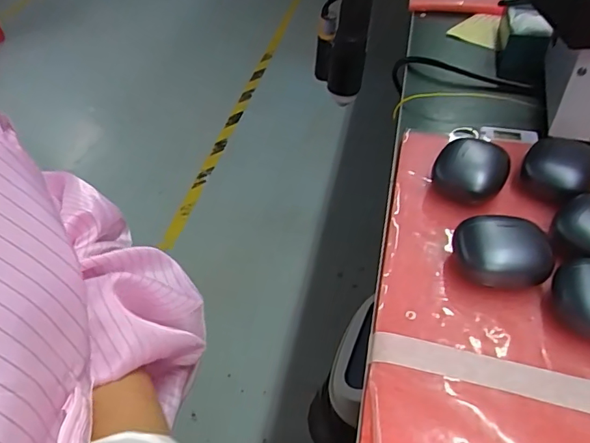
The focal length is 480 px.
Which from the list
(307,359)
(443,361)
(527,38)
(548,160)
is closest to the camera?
(443,361)

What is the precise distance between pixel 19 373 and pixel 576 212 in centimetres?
31.8

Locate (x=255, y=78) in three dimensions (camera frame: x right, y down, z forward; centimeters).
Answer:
(-17.5, -63.9, 216.1)

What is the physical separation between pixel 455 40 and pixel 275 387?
90.5 centimetres

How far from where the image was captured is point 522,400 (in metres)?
0.253

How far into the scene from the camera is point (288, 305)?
1306mm

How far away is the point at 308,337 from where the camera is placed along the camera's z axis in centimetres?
123.9

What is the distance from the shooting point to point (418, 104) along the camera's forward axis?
0.473 meters

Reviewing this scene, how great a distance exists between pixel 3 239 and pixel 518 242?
269mm

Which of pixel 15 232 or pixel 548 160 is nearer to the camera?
pixel 15 232

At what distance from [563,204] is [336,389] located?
1.523ft

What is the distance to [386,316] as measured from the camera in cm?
29.4

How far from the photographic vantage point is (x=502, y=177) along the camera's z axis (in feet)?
1.183

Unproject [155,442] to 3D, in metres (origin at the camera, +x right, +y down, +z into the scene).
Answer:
(-0.050, 0.078, 0.172)

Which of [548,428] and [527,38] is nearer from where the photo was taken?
[548,428]

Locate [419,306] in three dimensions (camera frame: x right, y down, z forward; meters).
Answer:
(0.077, 0.052, 0.297)

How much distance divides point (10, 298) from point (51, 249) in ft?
0.060

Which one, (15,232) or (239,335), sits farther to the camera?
(239,335)

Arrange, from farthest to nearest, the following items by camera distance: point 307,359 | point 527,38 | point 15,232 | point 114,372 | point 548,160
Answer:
point 307,359
point 527,38
point 548,160
point 114,372
point 15,232

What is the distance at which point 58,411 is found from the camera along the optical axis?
0.142 metres

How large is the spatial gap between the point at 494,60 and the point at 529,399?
0.410 metres

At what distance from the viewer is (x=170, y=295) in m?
0.254

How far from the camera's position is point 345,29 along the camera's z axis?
0.471m
